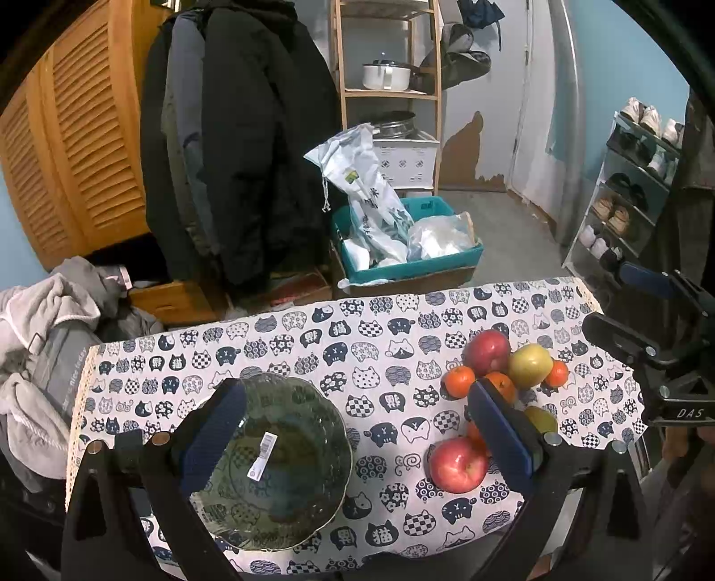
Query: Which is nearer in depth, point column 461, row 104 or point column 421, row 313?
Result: point column 421, row 313
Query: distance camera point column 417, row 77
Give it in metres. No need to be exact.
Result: 0.69
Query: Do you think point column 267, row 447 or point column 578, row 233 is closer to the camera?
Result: point column 267, row 447
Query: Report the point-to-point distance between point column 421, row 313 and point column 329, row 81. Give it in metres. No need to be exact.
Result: 0.66
